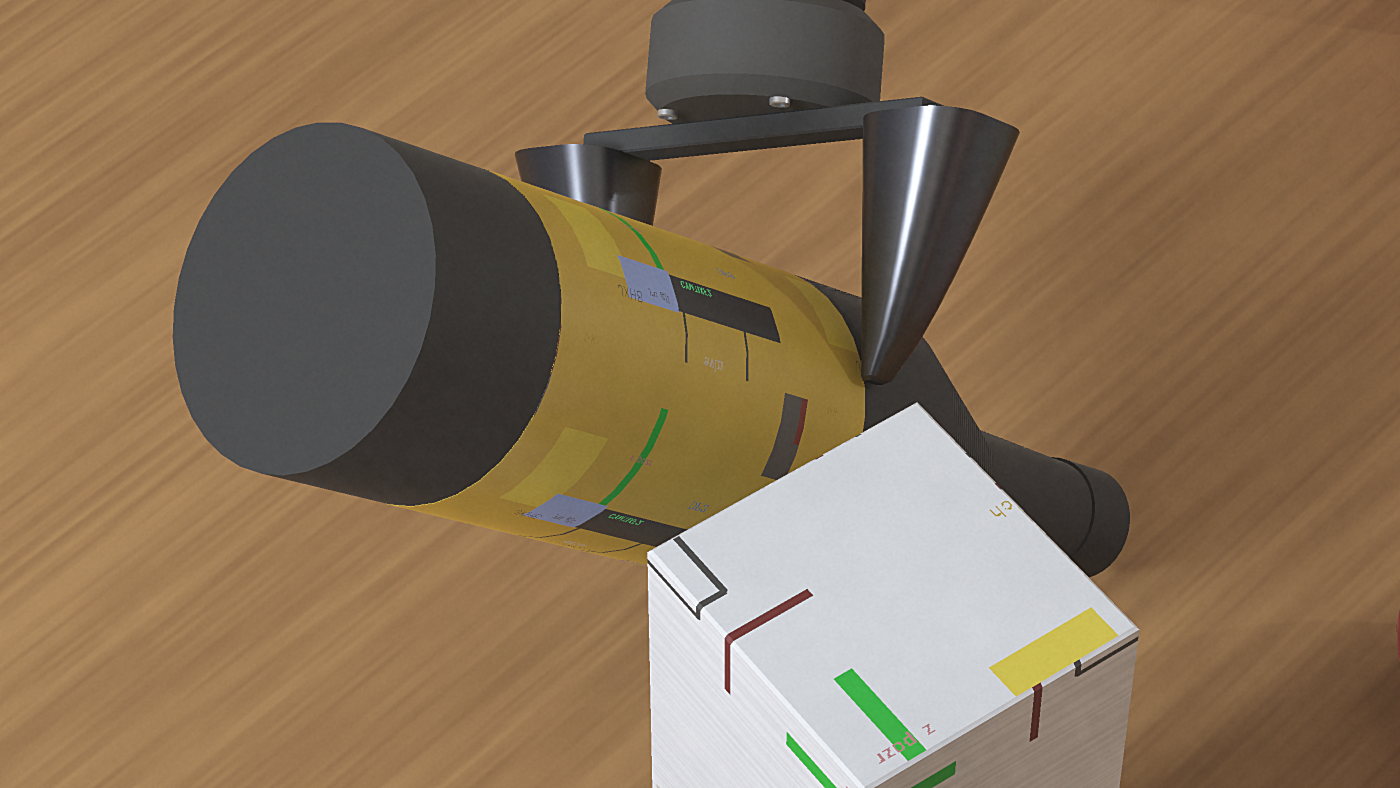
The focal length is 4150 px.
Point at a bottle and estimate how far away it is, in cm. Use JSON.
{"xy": [537, 356], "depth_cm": 87.6}
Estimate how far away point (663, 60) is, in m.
0.990
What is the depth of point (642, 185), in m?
1.026
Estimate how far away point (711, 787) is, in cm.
91.0
